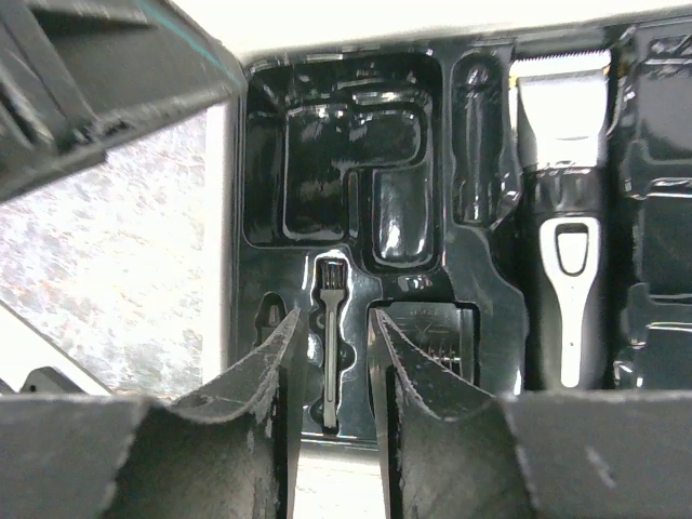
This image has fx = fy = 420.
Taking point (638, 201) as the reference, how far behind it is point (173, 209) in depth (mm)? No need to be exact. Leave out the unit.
106
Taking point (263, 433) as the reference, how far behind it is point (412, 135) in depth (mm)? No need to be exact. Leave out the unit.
174
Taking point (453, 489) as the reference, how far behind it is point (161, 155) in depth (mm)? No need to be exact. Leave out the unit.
238
